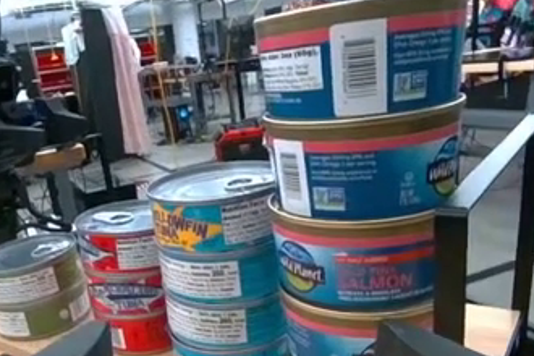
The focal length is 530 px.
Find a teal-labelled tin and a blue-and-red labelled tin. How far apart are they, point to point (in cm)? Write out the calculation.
Teal-labelled tin: at (204, 277), depth ≈ 29.3 cm
Blue-and-red labelled tin: at (360, 57), depth ≈ 19.6 cm
Gap across the image ≈ 10.3 cm
Depth gap = 29.3 - 19.6 = 9.7 cm
Total distance = sqrt(gap across the image^2 + depth gap^2) = sqrt(10.3^2 + 9.7^2) = 14.1 cm
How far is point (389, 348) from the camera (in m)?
0.10
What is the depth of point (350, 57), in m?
0.20
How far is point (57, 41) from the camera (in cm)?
426.9
